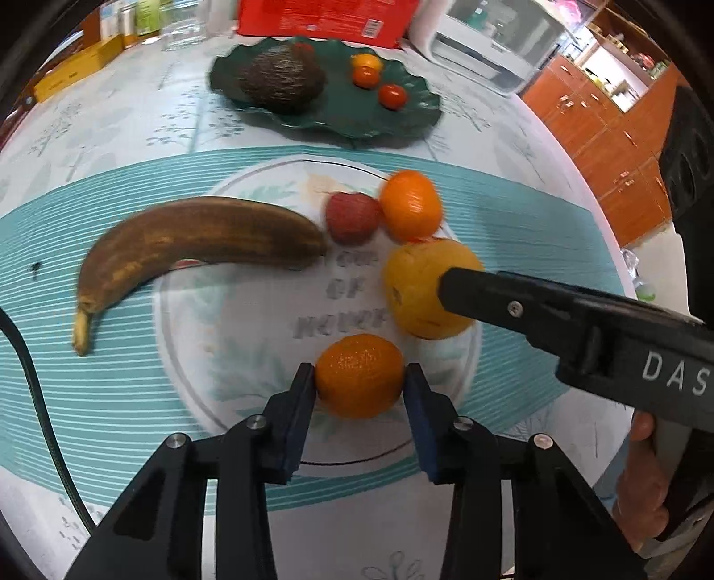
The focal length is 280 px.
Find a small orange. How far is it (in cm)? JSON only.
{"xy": [358, 371], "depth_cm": 10.4}
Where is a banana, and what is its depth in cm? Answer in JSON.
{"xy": [212, 230], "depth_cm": 11.0}
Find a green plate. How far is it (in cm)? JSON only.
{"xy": [348, 109], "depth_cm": 20.7}
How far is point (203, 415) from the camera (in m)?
0.11
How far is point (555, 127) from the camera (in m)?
1.26
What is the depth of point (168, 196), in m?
0.14
